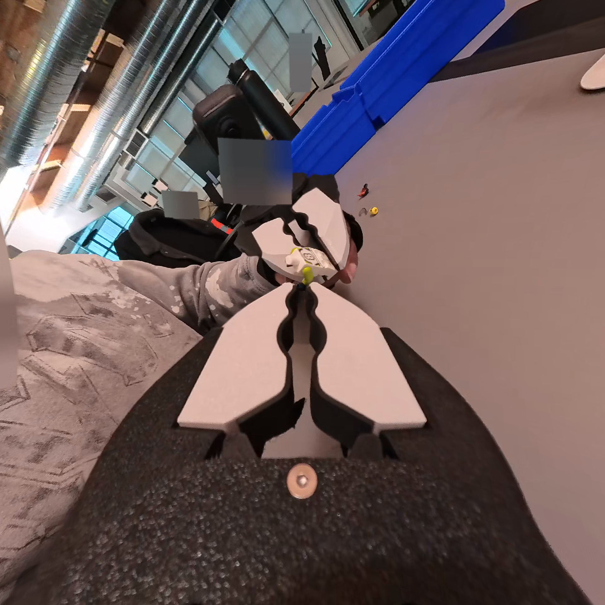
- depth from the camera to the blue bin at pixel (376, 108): 548 mm
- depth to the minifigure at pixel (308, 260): 134 mm
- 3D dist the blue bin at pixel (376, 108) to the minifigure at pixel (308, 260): 595 mm
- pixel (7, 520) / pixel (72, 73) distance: 4388 mm
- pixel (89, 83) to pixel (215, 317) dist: 5804 mm
